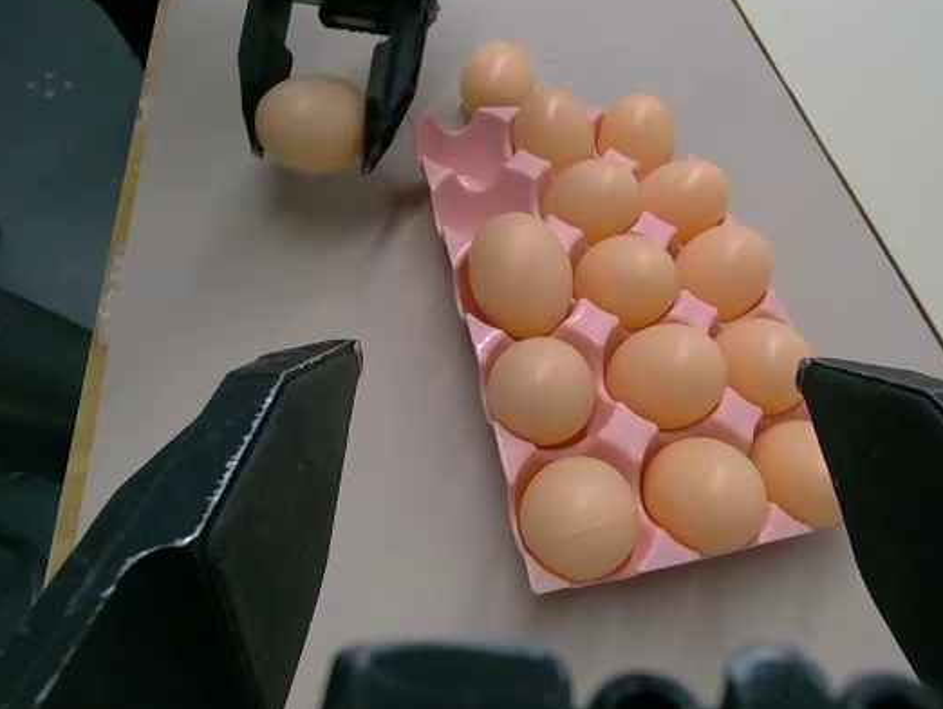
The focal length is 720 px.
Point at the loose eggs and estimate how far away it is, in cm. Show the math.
Pixel: (625, 277)
Opposite edges: (588, 250), (670, 306)
Span in the image = sqrt((670 - 588)^2 + (306 - 250)^2) = 99 px
Physical span ≈ 4.0 cm
Depth = focal length * physical span / span in the image = 720 * 4.0 / 99 = 29.1 cm
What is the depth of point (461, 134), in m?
0.347
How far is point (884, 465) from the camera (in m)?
0.081
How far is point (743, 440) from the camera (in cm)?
26.3
